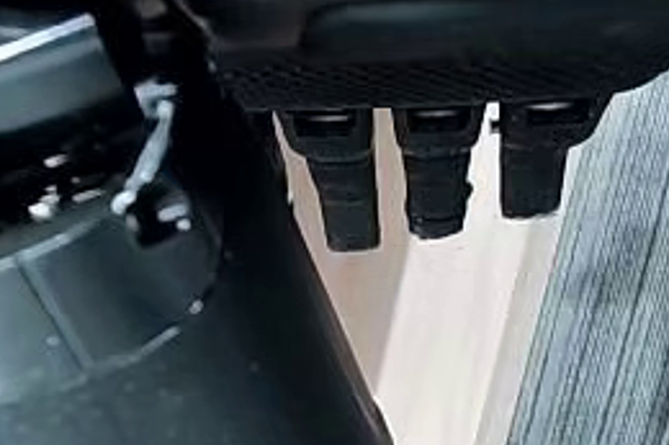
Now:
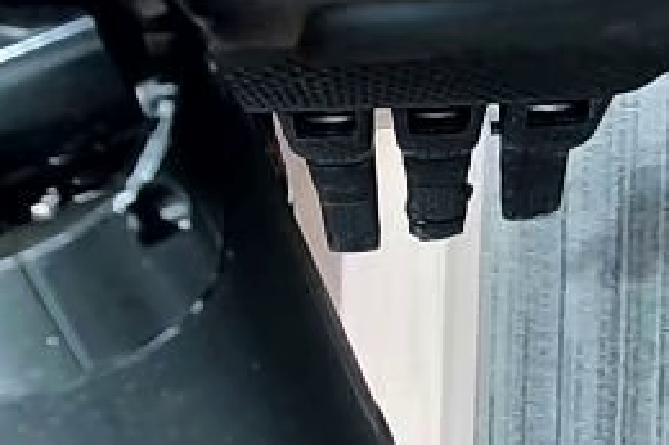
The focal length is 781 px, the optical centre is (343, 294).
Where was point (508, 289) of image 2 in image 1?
[587, 246]
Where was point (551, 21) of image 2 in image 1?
on the gripper
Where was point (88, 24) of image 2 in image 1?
on the gripper
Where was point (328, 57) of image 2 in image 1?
on the gripper
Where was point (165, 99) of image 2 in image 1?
on the gripper
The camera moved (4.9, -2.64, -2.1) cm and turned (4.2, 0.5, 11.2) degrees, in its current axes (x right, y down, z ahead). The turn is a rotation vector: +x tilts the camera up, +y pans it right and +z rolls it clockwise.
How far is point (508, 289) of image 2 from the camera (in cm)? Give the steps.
Same point in image 1: (587, 246)
Lens distortion: small
Corrected for the turn = (587, 246) rotated by (-4.2, -0.5, -11.2) degrees = (570, 258)
Disparity in x = 570 − 508 = 62 px
Pixels from centre = 570 − 343 = 227 px
Depth = (focal length × move right − pixels from centre × move ahead) / disparity = (781 × 4.9 − 227 × (-2.1)) / 62 = (3826.9 − (-476.7)) / 62 = 4303.6 / 62 = 69.4 cm
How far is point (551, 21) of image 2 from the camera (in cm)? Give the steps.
Same point in image 1: it moves with the camera, so can't triangulate
Depth by eye ≈ 6.1 cm
